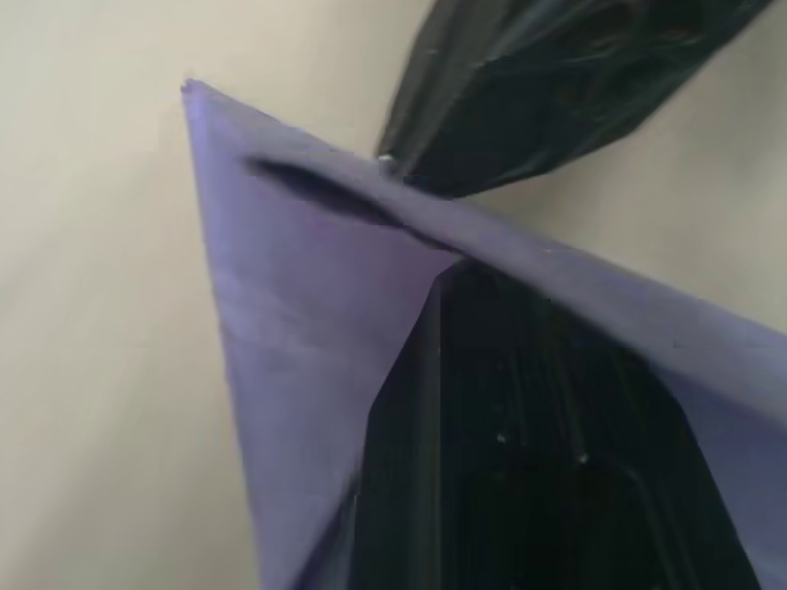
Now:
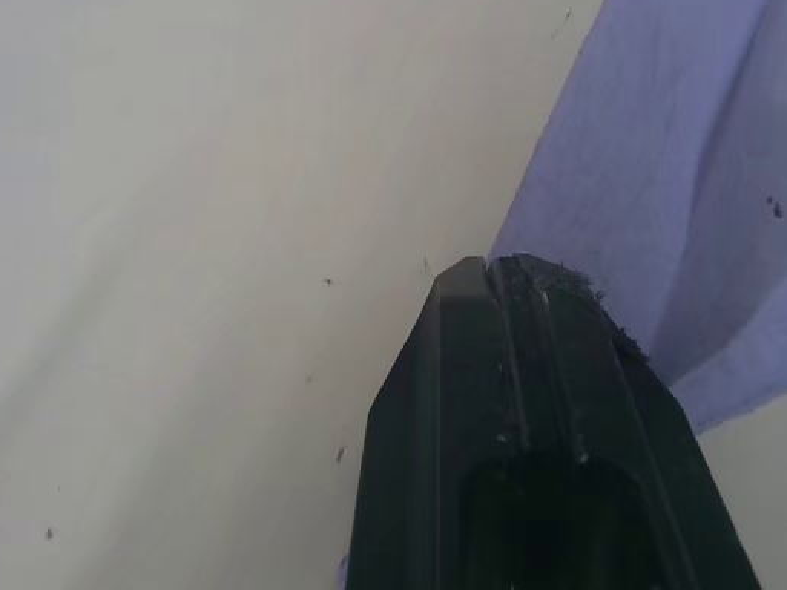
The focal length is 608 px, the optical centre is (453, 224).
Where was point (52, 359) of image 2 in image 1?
out of view
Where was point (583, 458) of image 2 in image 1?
on the gripper
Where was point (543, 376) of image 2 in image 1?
on the gripper
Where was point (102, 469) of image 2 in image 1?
out of view
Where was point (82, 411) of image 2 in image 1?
out of view
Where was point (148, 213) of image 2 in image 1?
out of view
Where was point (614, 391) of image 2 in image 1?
on the gripper
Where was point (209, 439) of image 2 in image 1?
out of view
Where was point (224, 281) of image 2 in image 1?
out of view
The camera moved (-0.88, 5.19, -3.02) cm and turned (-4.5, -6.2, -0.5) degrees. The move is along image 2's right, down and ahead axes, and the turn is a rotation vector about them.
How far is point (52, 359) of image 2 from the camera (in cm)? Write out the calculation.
Same point in image 1: out of view, so can't triangulate
Estimated depth ≈ 11.2 cm
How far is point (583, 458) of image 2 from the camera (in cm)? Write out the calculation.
Same point in image 1: it moves with the camera, so can't triangulate
Estimated depth ≈ 5.6 cm
